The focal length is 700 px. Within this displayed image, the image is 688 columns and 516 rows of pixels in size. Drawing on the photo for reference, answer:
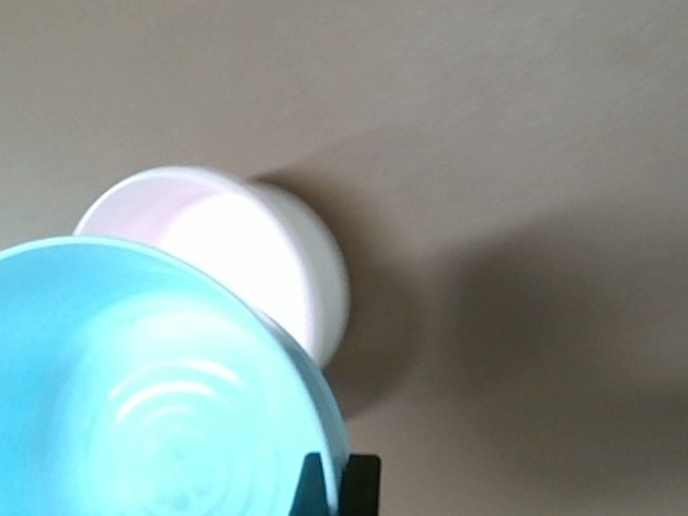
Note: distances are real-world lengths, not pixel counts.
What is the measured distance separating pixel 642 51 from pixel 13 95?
33.0cm

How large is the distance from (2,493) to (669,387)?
219mm

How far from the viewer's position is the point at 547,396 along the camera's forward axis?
10.73 inches

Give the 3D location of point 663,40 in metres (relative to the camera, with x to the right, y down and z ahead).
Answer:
(0.111, -0.076, 0.231)

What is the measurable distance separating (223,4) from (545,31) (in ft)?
0.490

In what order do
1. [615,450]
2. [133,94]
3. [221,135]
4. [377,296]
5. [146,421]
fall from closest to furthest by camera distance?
[146,421] → [615,450] → [377,296] → [221,135] → [133,94]

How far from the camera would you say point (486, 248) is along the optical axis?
275 mm

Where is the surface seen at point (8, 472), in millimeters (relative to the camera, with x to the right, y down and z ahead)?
(-89, 57, 190)

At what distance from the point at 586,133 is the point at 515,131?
1.06 inches

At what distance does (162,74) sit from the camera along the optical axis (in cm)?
34.1

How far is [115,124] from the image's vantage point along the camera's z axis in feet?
1.185

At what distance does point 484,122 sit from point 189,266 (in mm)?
157

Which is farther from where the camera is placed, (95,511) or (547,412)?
(547,412)

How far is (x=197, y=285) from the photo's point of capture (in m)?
0.179

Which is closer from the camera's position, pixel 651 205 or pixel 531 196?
pixel 651 205

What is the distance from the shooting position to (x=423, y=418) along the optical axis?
301 mm

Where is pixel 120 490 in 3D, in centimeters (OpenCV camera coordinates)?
(-6.0, 6.3, 19.4)

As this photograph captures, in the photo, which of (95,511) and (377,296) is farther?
(377,296)

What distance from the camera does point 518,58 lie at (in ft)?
0.842

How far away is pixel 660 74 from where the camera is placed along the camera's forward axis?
233mm

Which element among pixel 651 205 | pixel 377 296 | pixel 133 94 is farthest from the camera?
pixel 133 94

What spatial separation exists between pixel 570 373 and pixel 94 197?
25.9cm

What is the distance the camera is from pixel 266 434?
7.29 inches
